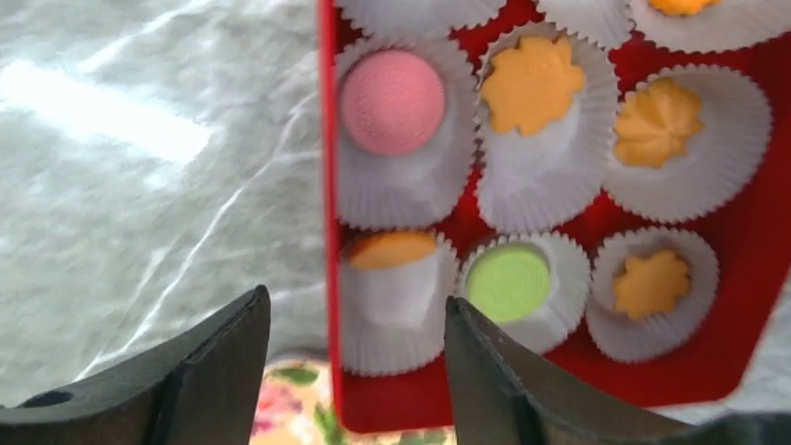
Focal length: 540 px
Q1. To back off from the golden embossed cookie at pixel x=650, y=285, should the gripper head right or left in the camera's view?
A1. left

Q2. If the golden embossed cookie at pixel x=650, y=285 were pushed to the left in the image, would it end up nearer the photo's centre?
A2. yes

Q3. Which half of a mirrored copy of this photo contains the part of the tray at pixel x=755, y=234, right or left?
A3. left

